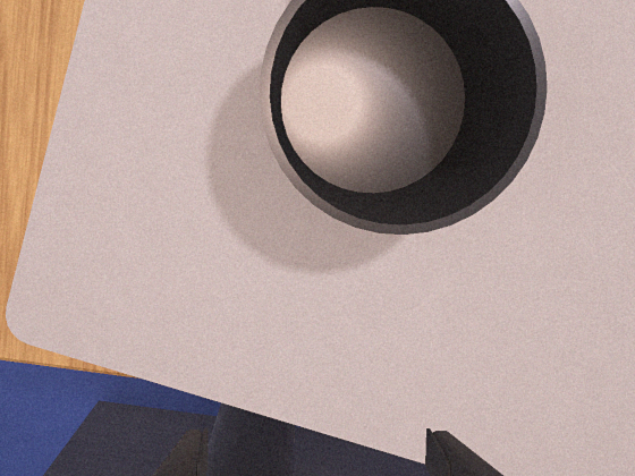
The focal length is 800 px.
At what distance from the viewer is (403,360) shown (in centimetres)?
36.6

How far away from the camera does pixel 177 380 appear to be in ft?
1.200

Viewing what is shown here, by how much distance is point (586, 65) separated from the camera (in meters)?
0.348

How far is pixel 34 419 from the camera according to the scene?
1270 millimetres

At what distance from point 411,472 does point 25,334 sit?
901mm

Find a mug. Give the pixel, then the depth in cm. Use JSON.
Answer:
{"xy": [403, 95], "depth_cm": 34.5}

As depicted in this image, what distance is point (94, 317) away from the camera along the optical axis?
36.1 cm

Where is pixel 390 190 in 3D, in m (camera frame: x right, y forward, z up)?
(0.032, 0.350, 0.020)

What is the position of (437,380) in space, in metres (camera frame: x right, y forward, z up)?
(0.054, 0.367, -0.065)

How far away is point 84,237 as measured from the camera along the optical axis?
356mm

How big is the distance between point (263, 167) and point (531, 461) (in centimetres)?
18.3

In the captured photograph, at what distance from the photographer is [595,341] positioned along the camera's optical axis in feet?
1.199

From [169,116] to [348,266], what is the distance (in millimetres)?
103

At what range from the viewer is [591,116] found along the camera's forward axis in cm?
35.1

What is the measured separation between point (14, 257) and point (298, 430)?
0.960 m
